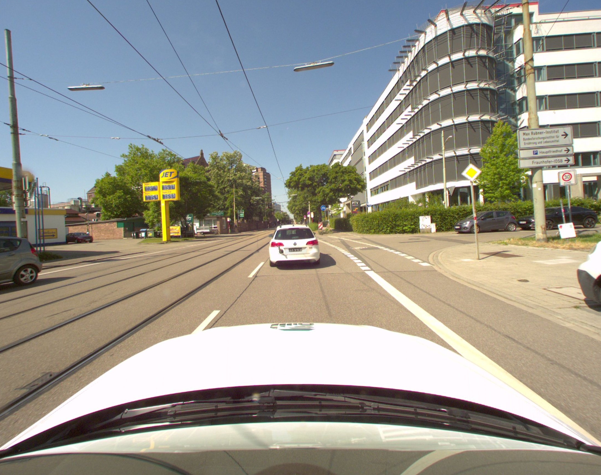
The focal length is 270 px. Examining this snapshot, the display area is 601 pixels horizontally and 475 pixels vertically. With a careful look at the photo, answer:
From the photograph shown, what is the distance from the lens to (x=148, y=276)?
339 inches

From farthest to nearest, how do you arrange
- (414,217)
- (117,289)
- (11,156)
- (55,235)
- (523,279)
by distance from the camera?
(55,235)
(414,217)
(11,156)
(117,289)
(523,279)

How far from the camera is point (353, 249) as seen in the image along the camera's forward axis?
1344 cm

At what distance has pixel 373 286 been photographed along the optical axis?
6.37m

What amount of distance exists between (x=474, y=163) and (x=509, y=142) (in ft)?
58.2

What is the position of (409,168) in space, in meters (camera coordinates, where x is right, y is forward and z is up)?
(13.71, 34.05, 8.75)

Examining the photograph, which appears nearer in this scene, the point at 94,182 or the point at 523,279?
the point at 523,279

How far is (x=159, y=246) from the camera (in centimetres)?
2460

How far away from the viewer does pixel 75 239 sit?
33206 mm

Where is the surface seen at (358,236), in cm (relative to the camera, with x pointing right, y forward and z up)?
(513, 2396, 17)

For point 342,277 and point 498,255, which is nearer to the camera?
point 342,277

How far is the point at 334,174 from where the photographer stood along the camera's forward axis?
102ft

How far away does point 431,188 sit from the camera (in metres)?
29.2

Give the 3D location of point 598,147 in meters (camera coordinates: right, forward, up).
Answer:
(31.65, 29.42, 9.56)

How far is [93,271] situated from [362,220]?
21395 mm

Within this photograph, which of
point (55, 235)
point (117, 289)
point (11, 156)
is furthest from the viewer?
point (55, 235)

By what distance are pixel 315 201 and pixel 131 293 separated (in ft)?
85.5

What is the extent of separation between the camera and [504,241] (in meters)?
12.5

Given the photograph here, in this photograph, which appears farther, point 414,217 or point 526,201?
point 526,201

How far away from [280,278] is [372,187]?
152 ft

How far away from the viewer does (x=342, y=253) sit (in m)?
12.2

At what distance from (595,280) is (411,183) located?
3177cm

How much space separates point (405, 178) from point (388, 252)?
26.9 metres
